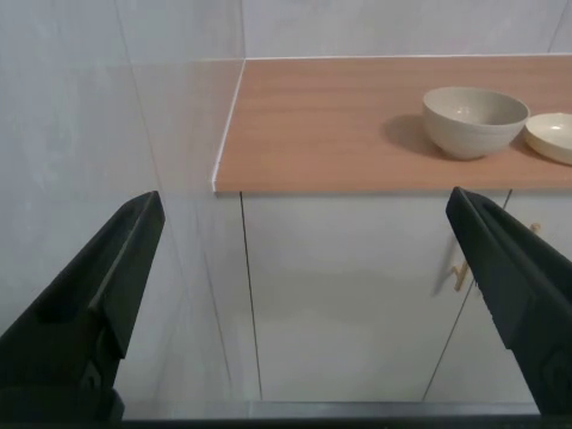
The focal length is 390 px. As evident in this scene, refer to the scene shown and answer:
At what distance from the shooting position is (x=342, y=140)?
0.585 meters

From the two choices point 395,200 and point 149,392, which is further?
point 395,200

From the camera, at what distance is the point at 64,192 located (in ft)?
0.570

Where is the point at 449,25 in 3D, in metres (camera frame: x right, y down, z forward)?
(0.390, -0.449, 0.927)

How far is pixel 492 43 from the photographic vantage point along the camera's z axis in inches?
37.71

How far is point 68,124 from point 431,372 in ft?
2.991

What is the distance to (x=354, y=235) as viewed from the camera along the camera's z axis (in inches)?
22.81

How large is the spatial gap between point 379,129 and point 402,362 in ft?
1.716

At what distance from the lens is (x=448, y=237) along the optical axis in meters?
0.593

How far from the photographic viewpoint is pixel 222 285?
57.5 cm

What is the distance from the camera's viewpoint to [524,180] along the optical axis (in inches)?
20.06

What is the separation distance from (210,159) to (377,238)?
0.275 meters

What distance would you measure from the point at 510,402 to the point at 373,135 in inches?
32.37

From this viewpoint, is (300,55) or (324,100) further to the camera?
(300,55)

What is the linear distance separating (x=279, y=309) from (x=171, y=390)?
37.4cm

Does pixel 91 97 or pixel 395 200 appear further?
pixel 395 200

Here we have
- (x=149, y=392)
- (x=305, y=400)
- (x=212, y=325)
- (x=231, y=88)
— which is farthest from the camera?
(x=305, y=400)

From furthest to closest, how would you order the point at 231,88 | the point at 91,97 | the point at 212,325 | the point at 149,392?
the point at 231,88
the point at 212,325
the point at 149,392
the point at 91,97

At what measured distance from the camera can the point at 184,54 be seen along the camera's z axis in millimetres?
378

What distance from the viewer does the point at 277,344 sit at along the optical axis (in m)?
0.774

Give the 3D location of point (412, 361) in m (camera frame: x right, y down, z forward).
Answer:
(0.279, 0.323, 0.850)

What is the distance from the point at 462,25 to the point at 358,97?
40.6 centimetres

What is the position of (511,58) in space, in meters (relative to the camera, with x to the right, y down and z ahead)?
(0.553, -0.381, 0.956)
